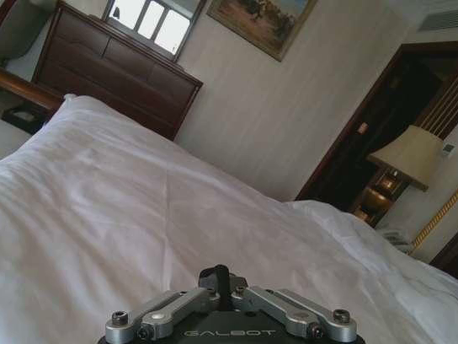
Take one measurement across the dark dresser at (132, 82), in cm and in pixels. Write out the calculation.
Actual size ≈ 112.6 cm
Edge pixels: (45, 41), (188, 109)
Size in the image = √((188 - 45)² + (109 - 41)²) = 158 px
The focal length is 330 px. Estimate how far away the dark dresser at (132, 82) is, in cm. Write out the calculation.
Distance = focal length · actual size / size in the image = 330 · 112.6 / 158 = 235.2 cm
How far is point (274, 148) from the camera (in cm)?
339.6
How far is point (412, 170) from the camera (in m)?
2.080
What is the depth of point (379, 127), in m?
3.277
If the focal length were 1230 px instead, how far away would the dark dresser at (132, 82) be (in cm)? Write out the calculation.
Distance = focal length · actual size / size in the image = 1230 · 112.6 / 158 = 876.6 cm
